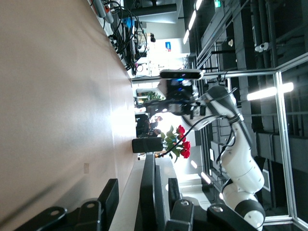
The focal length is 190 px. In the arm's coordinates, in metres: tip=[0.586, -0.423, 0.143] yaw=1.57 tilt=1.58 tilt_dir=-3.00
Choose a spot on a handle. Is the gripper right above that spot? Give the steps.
Handle: at (148, 183)
Going straight down, the gripper lands at: (143, 188)
Offset right in the picture ≈ -0.001 m
Offset up in the picture ≈ 0.009 m
Picture right, in the arm's axes = (cos(yaw), sin(yaw)) = (cos(1.57), sin(1.57)) = (0.001, 1.000)
Picture up, in the arm's axes = (-sin(yaw), cos(yaw)) = (-1.000, 0.001)
Move = offset right · picture right + offset up · picture up = -0.001 · (0.001, 1.000) + 0.009 · (-1.000, 0.001) = (-0.009, -0.001) m
Target = tip + move = (0.586, -0.423) + (-0.009, -0.001) = (0.577, -0.424) m
Distance to move = √((-0.009)² + (-0.001)²) = 0.009 m
Lined up (within 0.02 m)? 0.009 < 0.02, so yes
